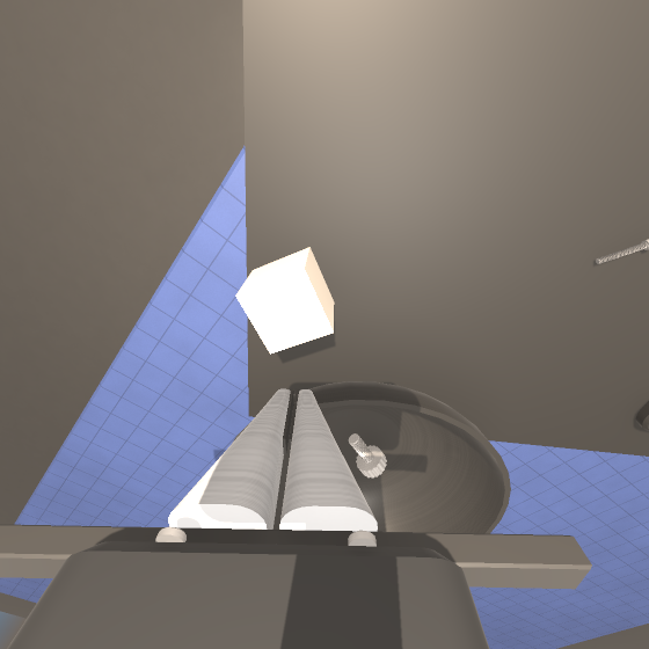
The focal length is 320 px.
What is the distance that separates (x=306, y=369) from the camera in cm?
19.4

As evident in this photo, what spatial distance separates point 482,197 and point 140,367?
8.37 inches

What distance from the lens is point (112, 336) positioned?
1276 millimetres

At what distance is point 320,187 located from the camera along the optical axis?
0.14m

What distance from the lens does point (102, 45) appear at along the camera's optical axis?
827mm

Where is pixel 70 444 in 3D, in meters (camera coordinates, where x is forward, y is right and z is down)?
(0.236, -0.190, 0.090)

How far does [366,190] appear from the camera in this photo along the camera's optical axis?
0.469 feet

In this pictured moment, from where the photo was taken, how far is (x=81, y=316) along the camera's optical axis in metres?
1.24

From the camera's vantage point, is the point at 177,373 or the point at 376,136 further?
the point at 177,373

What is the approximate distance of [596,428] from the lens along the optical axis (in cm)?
21.1

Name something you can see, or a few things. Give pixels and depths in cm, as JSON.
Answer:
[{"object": "block", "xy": [289, 301], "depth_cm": 13.6}, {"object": "bolt", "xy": [369, 457], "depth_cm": 20.7}, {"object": "bowl", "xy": [420, 458], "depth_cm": 22.1}]

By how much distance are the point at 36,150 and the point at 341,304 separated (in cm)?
128.2

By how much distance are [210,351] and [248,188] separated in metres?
0.10

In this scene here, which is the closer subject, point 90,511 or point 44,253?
point 90,511

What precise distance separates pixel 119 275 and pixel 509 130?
1.31 metres

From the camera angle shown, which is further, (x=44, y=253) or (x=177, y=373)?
(x=44, y=253)

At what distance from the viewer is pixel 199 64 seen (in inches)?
33.07

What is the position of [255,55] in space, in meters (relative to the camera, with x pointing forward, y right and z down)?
(0.121, -0.026, -0.103)
